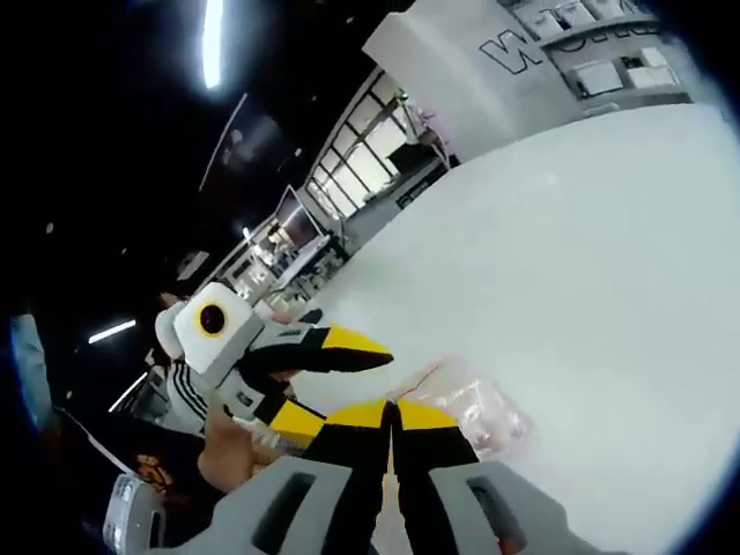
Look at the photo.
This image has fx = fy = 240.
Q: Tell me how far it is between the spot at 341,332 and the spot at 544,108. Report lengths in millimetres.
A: Approx. 2655 millimetres.
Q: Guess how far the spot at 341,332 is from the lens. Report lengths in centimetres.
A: Approx. 17.2 centimetres.
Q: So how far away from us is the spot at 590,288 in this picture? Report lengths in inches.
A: Approx. 6.6 inches.
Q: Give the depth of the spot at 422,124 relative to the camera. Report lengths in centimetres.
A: Approx. 227.3 centimetres.
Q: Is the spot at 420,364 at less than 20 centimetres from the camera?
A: No.
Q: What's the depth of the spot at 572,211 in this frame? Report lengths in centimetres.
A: Approx. 26.0 centimetres.
